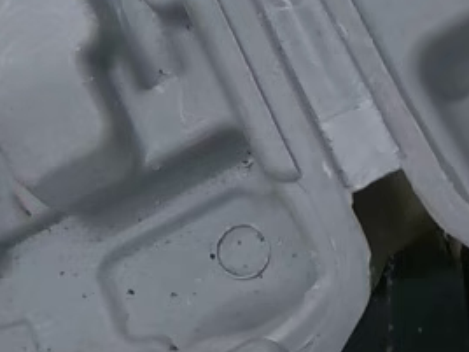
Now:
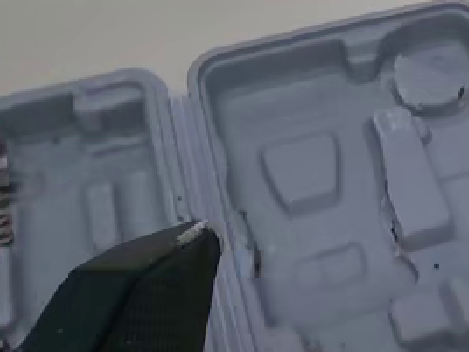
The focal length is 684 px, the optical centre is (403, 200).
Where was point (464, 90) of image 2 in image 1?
out of view
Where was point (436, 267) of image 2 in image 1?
out of view
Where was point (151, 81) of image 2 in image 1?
out of view
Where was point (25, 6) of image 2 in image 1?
out of view
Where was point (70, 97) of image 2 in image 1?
out of view
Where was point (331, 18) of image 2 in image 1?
out of view
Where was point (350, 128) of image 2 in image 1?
out of view
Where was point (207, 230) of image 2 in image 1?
on the gripper
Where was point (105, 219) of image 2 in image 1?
out of view
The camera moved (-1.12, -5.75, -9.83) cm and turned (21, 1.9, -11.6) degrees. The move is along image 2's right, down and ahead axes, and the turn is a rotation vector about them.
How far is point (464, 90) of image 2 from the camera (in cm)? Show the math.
Same point in image 1: out of view, so can't triangulate
Depth by eye ≈ 26.7 cm
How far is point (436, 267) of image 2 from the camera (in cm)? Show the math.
Same point in image 1: out of view, so can't triangulate
Depth by eye ≈ 22.8 cm
